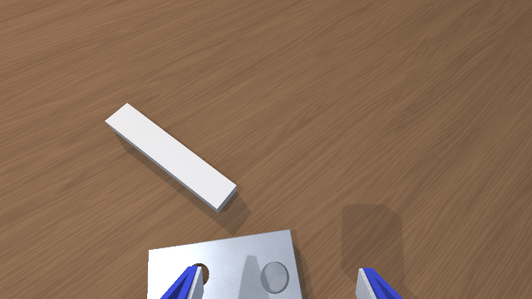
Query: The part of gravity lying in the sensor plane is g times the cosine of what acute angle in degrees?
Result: 65
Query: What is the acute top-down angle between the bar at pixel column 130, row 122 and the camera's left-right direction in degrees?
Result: 36
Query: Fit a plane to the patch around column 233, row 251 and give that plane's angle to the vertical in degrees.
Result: 90
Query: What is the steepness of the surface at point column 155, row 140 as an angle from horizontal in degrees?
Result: 0
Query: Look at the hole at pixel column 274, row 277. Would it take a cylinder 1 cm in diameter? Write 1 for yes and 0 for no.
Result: 1
